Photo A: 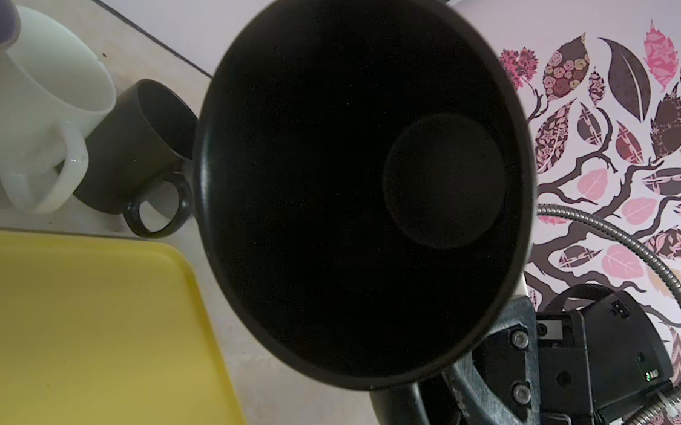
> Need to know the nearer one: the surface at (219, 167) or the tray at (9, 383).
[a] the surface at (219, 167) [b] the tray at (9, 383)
a
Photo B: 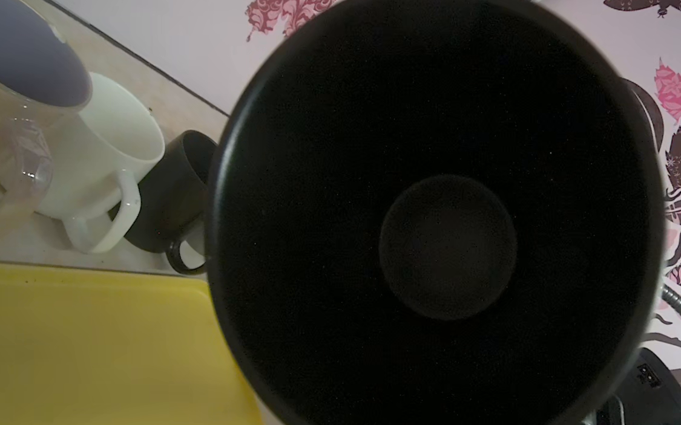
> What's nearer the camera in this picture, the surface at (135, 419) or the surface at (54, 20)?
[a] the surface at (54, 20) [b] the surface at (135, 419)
b
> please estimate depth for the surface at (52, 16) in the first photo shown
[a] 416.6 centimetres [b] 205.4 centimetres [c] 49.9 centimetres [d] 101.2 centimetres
c
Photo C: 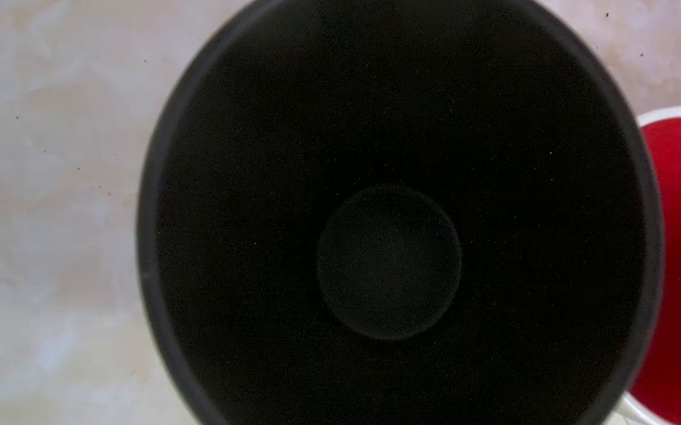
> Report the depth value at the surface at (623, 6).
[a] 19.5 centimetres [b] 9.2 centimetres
a
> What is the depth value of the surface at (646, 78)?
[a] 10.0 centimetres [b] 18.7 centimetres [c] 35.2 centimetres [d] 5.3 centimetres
b
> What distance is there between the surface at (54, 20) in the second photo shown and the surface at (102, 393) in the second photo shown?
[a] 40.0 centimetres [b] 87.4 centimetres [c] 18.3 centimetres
a
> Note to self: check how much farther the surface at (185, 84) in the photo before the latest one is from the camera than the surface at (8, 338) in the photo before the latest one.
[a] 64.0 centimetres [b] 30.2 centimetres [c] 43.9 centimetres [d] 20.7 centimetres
c
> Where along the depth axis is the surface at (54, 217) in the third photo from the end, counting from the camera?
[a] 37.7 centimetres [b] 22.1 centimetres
a
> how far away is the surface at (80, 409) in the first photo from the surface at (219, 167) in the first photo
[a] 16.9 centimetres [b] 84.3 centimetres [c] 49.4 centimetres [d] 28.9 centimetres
d
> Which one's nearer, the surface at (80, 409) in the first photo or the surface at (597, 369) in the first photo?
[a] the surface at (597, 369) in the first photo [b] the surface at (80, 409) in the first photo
a
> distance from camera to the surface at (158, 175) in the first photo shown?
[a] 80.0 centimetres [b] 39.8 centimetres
b
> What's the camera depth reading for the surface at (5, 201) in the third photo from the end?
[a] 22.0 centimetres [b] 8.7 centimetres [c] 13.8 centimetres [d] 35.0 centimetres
d
